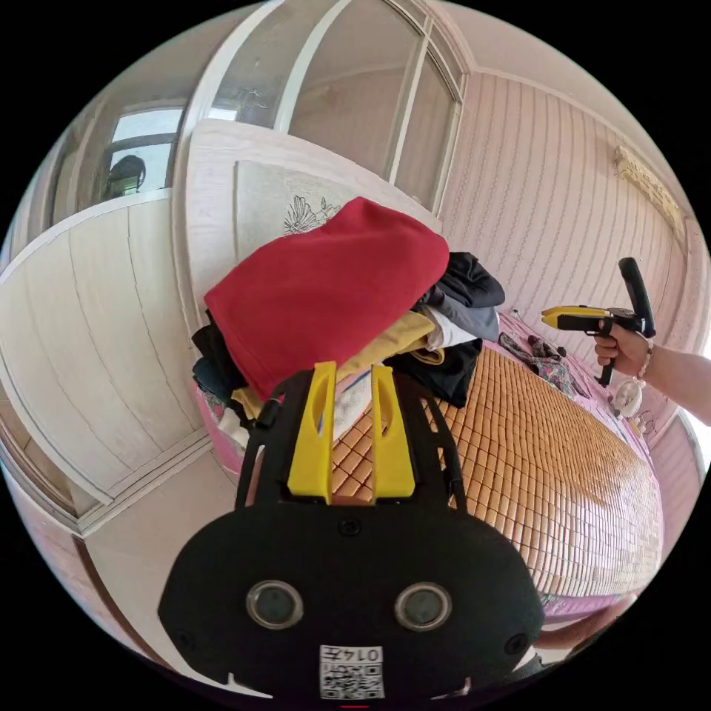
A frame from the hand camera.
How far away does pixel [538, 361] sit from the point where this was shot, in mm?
Roughly 730 mm.
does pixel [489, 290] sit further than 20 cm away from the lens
Yes.
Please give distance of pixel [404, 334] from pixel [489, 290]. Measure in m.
That's roughly 0.308 m.
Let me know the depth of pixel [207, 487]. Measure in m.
Estimated at 0.616 m.
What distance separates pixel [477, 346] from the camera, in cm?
Roughly 47.5 cm.
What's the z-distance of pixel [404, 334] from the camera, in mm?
Looks like 284 mm.
